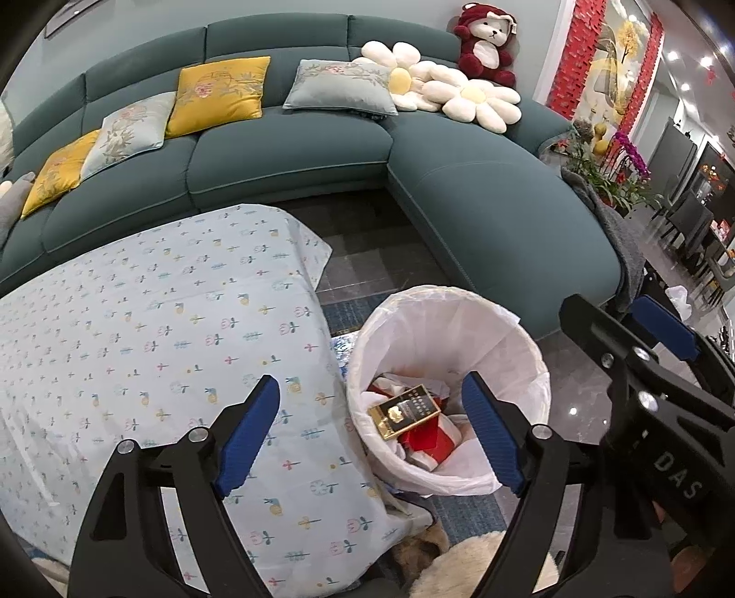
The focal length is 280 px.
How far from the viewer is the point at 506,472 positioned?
6.9cm

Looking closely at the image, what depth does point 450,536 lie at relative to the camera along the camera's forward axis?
50.5 cm

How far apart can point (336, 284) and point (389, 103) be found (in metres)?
0.723

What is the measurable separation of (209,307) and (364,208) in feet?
3.253

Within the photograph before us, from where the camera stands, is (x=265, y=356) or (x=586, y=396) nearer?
(x=265, y=356)

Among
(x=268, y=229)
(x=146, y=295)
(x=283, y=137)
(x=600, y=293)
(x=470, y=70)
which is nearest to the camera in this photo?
(x=146, y=295)

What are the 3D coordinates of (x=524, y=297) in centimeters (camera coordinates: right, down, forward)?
(31.9, -0.3, 51.6)

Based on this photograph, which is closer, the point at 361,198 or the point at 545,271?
the point at 545,271

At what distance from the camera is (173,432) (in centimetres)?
23.0

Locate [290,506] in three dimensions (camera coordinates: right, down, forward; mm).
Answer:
(-75, 197, 210)

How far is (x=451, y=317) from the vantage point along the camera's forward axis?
1.284 feet

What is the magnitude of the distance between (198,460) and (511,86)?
2005mm

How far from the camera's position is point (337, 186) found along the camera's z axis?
95.8 centimetres

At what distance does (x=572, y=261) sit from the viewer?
0.569m

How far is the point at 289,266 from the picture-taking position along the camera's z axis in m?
0.389

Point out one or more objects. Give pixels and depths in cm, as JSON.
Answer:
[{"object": "tabletop", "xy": [152, 331], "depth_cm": 29.6}]

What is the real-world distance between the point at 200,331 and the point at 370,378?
0.795 ft

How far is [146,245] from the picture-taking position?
1.269ft
